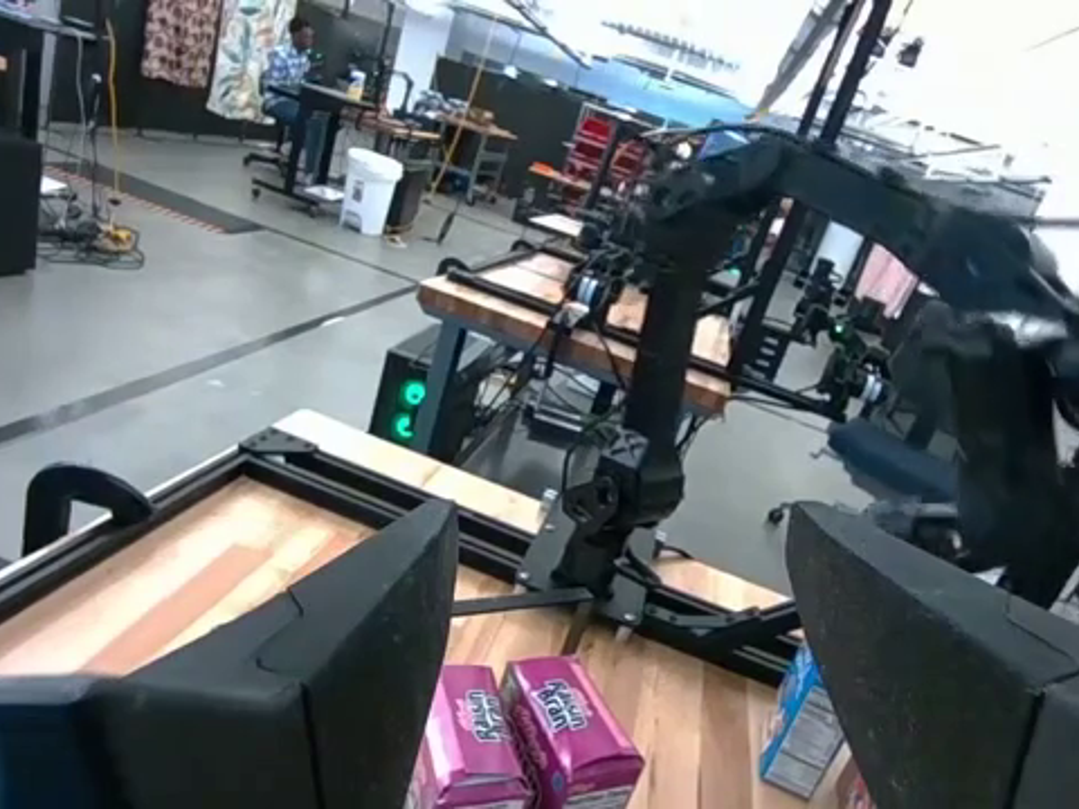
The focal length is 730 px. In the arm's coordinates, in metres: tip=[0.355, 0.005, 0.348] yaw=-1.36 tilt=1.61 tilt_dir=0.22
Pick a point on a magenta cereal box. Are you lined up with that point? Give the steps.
Magenta cereal box: at (578, 751)
Where the gripper would land if lowered straight down: below the image
Offset right in the image ~ 0.052 m
Offset up in the image ~ 0.166 m
Image right, in the arm's axes = (cos(yaw), sin(yaw)) = (cos(-1.36), sin(-1.36)) = (0.209, -0.978)
Image up, in the arm's axes = (-sin(yaw), cos(yaw)) = (0.978, 0.209)
Move = offset right * image right + offset up * image up = 0.052 * (0.209, -0.978) + 0.166 * (0.978, 0.209) = (0.173, -0.016) m
New position = tip + move = (0.355, 0.005) + (0.173, -0.016) = (0.528, -0.011) m
Distance to move = sqrt(0.173**2 + (-0.016)**2) = 0.174 m
Lined up (within 0.02 m)? 0.174 >= 0.02, so no
